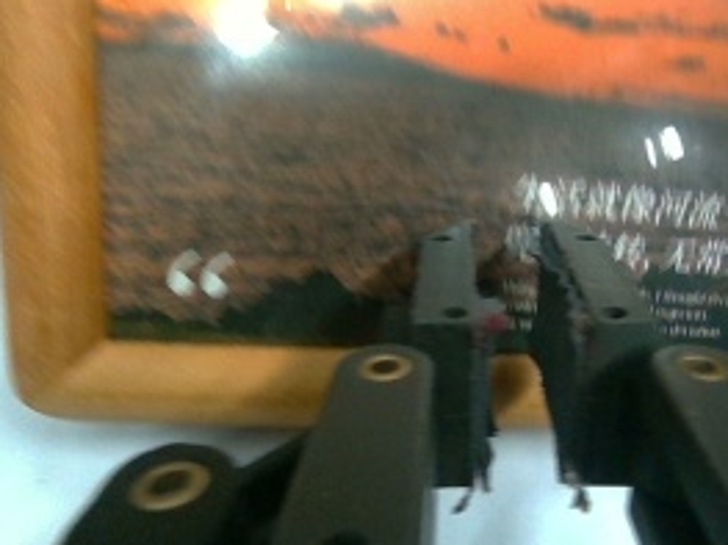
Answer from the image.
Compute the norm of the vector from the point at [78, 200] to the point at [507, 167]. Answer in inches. 3.5 inches
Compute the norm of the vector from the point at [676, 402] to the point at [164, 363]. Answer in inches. 3.7 inches
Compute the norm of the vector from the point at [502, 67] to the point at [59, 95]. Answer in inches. 3.7 inches
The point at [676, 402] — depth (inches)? 2.4 inches
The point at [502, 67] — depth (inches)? 5.2 inches
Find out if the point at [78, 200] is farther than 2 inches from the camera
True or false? True
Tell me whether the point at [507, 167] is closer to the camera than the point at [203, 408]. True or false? False
